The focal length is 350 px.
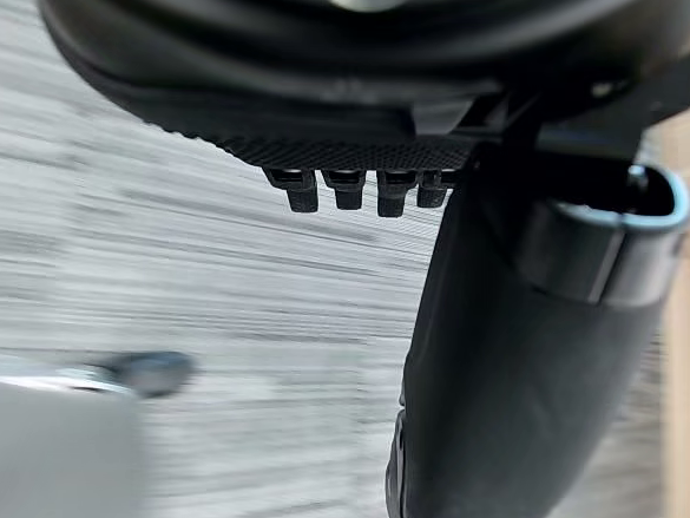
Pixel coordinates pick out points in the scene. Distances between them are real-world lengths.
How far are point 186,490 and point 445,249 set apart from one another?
2.093 ft

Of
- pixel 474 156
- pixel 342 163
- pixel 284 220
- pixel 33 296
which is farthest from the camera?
pixel 284 220

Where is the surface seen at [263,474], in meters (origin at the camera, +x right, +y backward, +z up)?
(-0.132, -0.582, -0.354)

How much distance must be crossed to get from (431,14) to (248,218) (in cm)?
61.3

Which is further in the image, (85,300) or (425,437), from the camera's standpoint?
(85,300)

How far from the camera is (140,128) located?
1.916ft

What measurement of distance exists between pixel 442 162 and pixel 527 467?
5.9 centimetres

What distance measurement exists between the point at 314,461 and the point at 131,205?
0.513 meters

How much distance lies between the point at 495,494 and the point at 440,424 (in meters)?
0.017

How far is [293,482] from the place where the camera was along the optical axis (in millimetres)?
600

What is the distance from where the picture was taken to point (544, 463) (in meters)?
0.060

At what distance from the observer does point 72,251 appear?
52.4 centimetres

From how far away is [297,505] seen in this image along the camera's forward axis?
0.597 metres

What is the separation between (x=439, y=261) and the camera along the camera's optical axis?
66 millimetres

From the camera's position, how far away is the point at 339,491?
2.063 feet

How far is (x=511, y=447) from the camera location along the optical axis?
60mm

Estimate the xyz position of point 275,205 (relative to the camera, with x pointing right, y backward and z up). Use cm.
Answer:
(-12.3, -65.1, 9.6)

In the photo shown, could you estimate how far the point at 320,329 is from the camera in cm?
65.4

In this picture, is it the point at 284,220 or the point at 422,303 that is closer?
the point at 422,303

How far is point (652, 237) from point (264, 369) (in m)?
0.618

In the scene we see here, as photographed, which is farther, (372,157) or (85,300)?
(85,300)

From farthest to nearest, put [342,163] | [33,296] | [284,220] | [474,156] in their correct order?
1. [284,220]
2. [33,296]
3. [342,163]
4. [474,156]

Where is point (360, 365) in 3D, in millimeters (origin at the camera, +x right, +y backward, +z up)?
(31, -679, -206)
